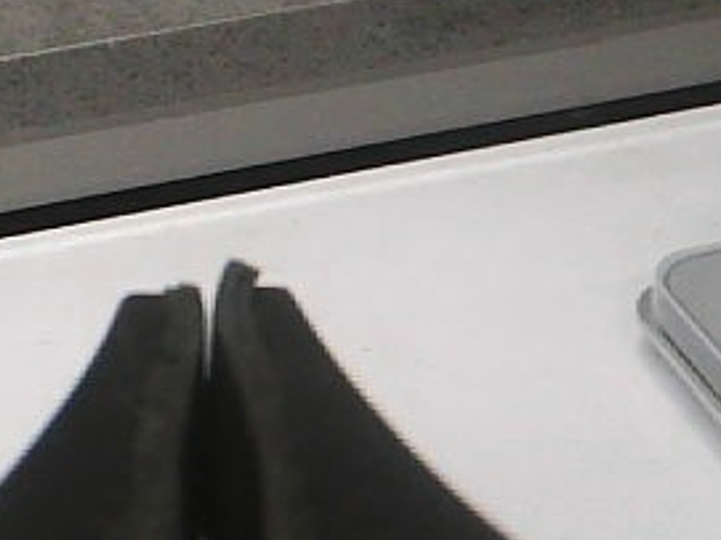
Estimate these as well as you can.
- How far apart are the spot at pixel (x=397, y=458) and the spot at pixel (x=171, y=123) in real space, point to point, in centimetres?
- About 54.4 centimeters, straight-line.
- Find the distance between the spot at pixel (x=434, y=41) and the camera. Answer in centimetres.
- Depth: 62.7 centimeters.
- Say how far the spot at pixel (x=549, y=238) is from the spot at pixel (x=78, y=485). Answer in centimetres.
- Roughly 52.9 centimeters.
- Not the pixel distance, the real one: how far is the spot at pixel (x=46, y=105) from the spot at pixel (x=434, y=41), in centimetres?
- It's about 18.8 centimeters.
- What's the front-to-back distance from the spot at pixel (x=78, y=485) to the spot at pixel (x=549, y=238), relative to the camera, in centimetres?
- About 51.8 centimeters.
- From this vantage point, how far off is the spot at pixel (x=171, y=123), in centimetres?
- Looks like 62.0 centimeters.
- is the spot at pixel (x=46, y=105) further away than 29 centimeters from cam
- Yes.
